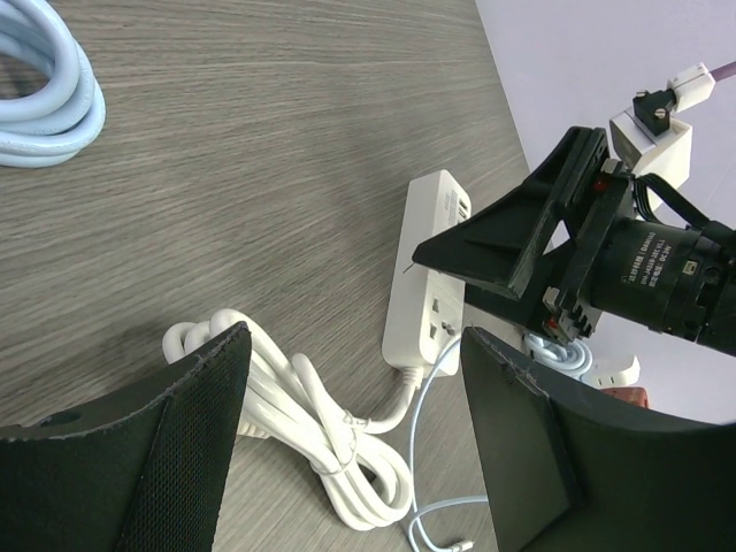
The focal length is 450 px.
Determine whether point (142, 94) is located at a distance greater than 93 mm from the camera.
(A) No
(B) Yes
(B) Yes
Determine whether point (315, 382) is located at a distance greater than 360 mm from the camera.
(A) Yes
(B) No
(B) No
Determine whether point (221, 514) is located at a distance greater than 130 mm from the camera.
(A) No
(B) Yes
(B) Yes
